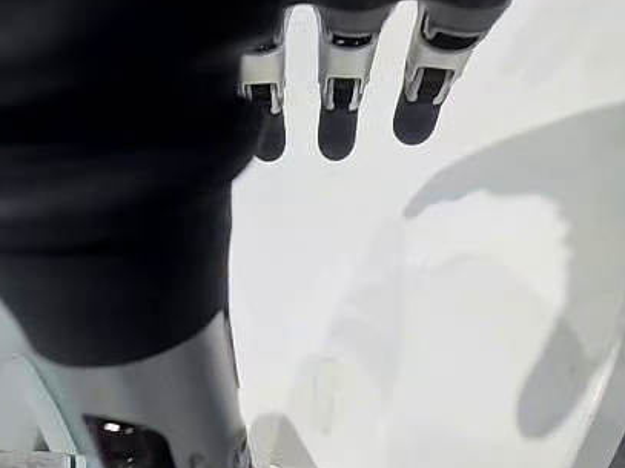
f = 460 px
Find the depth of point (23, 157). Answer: 0.044m
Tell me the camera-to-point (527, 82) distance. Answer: 0.190m
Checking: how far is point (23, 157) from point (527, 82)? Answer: 0.190m
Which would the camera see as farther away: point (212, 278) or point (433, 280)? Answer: Point (433, 280)
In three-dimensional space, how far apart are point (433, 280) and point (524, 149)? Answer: 0.059m
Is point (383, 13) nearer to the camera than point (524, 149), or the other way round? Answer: Point (383, 13)
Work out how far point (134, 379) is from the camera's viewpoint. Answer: 0.058m
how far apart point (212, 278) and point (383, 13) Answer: 0.087m
